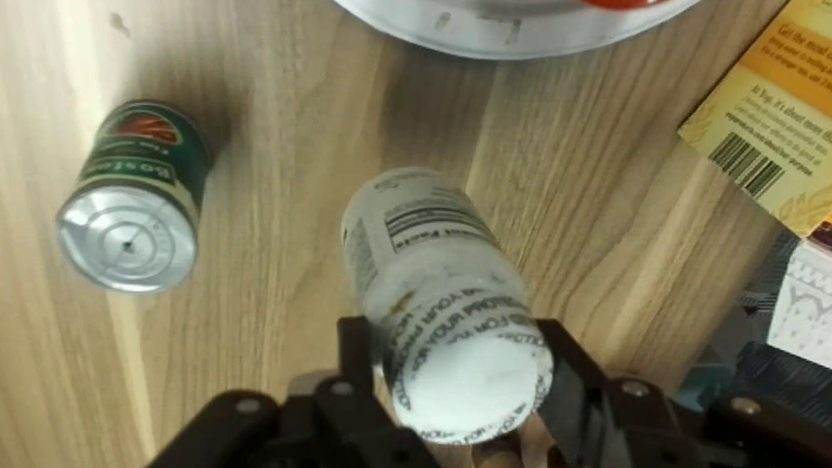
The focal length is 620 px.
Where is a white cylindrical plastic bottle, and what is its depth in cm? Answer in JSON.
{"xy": [440, 280], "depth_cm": 15.4}
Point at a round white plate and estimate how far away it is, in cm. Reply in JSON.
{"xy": [433, 25], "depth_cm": 21.3}
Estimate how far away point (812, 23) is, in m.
0.225
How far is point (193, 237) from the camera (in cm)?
20.6
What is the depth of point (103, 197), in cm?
19.4
